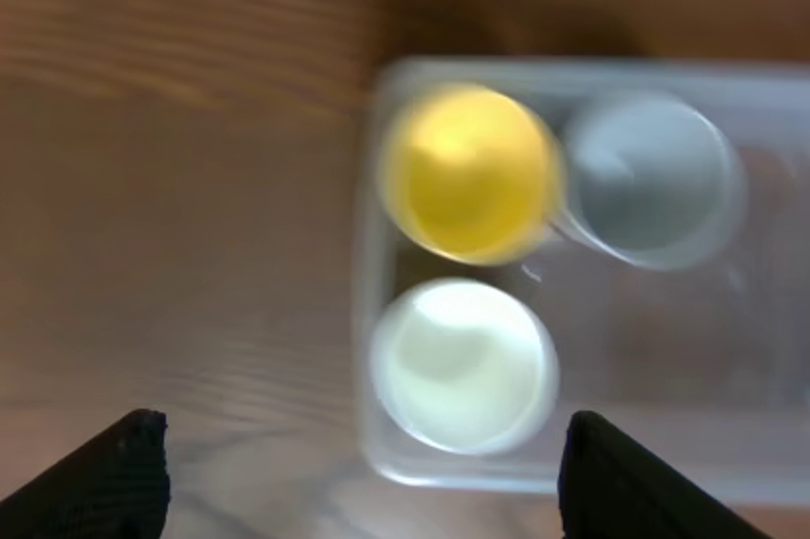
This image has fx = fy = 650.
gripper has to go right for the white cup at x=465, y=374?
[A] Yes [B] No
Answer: [A]
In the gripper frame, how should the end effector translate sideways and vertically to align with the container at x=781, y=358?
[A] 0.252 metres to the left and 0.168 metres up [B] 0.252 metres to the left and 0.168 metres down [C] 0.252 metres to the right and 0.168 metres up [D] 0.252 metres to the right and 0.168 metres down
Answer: [D]
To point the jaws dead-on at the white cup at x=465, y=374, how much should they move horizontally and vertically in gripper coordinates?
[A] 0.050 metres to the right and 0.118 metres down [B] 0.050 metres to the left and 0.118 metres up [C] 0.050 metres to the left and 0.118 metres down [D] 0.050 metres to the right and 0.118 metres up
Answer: [A]
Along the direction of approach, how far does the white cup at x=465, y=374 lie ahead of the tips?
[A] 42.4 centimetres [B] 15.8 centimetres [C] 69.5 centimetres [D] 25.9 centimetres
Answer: [B]
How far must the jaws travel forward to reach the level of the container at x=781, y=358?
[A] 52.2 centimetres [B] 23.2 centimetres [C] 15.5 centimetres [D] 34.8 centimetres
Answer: [B]
